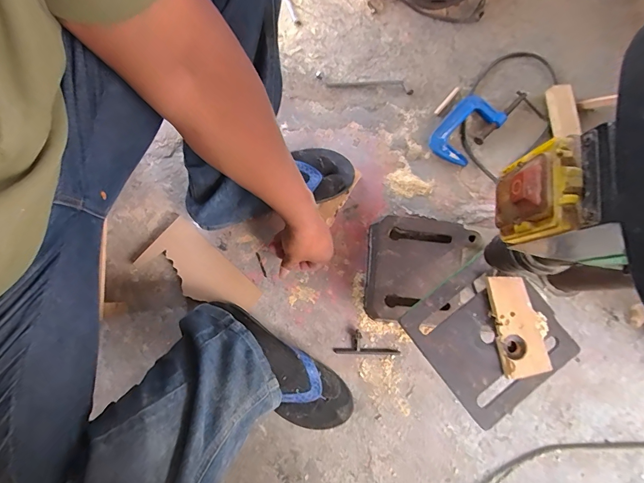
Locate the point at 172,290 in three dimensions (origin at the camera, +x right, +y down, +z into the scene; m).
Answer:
(-0.264, 0.086, 0.620)

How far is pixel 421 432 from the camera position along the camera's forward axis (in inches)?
24.87

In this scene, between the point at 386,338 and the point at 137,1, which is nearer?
the point at 137,1

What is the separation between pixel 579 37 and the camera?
783 millimetres

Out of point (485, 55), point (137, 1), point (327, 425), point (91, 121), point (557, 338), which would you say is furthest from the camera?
point (485, 55)

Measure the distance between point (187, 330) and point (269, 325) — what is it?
0.591 ft

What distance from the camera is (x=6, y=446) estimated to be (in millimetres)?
234

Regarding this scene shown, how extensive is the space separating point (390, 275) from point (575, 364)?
34.1cm

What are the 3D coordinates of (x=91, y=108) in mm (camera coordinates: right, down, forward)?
(-214, -124, 319)

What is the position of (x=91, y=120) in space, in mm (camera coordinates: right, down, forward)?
(-217, -114, 324)

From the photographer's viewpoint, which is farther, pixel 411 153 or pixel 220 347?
pixel 411 153

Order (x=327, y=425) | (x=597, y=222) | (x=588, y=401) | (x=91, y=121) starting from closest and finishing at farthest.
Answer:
(x=597, y=222) < (x=91, y=121) < (x=327, y=425) < (x=588, y=401)

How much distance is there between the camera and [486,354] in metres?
0.476

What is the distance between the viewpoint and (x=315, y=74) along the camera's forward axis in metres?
0.712

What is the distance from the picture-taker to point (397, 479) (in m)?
0.614

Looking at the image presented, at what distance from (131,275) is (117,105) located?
360 millimetres

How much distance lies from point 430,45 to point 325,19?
8.25 inches

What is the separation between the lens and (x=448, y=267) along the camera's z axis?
63.6cm

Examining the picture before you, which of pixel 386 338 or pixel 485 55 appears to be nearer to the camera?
pixel 386 338

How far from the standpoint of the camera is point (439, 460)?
0.626 meters

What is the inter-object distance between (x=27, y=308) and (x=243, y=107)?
26.1cm

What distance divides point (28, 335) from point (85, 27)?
0.809 feet

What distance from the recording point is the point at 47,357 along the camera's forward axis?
0.958ft
